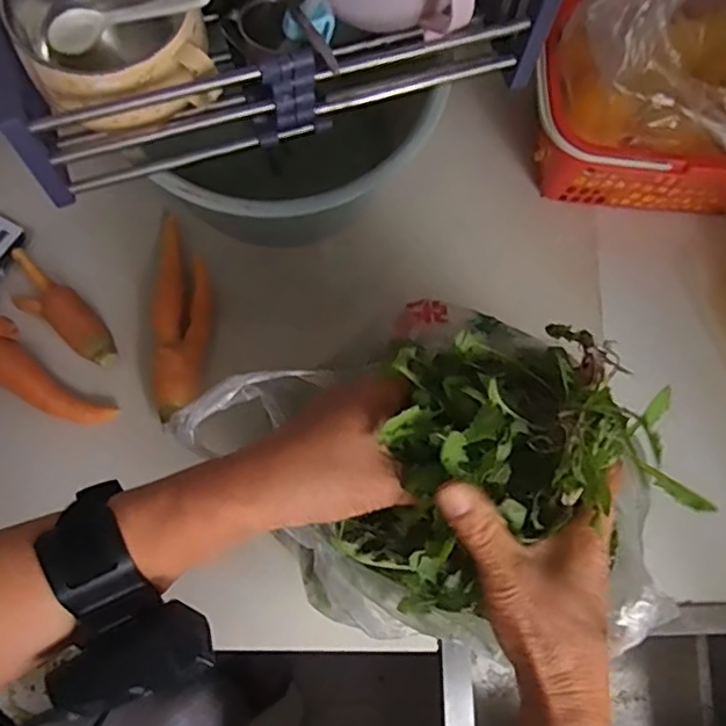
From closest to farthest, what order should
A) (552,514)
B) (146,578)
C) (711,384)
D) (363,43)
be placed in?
(146,578)
(552,514)
(363,43)
(711,384)

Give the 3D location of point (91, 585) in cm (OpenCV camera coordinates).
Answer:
(-12.1, 9.9, 27.6)

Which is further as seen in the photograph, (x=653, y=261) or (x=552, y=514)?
(x=653, y=261)

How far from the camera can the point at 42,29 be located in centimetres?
45.8

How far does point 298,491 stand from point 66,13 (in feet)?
1.21

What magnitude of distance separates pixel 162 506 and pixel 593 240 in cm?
46.5

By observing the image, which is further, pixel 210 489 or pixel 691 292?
pixel 691 292

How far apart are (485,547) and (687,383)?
391mm

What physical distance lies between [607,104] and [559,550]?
1.217 ft

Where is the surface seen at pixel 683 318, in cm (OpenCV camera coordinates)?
(28.8, -3.6, 60.5)

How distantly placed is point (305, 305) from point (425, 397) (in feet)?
1.12

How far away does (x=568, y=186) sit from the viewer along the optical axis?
580 mm

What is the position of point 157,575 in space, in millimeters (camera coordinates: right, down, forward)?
(-97, 101, 292)

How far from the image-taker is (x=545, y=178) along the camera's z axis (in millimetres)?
594

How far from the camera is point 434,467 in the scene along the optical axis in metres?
0.32

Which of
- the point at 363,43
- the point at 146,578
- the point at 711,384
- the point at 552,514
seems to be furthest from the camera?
the point at 711,384

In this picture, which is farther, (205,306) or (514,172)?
(514,172)

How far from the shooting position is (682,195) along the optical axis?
57.5 centimetres

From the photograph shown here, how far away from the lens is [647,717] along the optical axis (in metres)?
0.66

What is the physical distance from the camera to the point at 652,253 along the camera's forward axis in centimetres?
61.1

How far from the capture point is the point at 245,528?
11.75 inches

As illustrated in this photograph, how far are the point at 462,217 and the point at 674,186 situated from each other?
0.18 metres

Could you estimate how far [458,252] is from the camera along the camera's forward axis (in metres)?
0.64
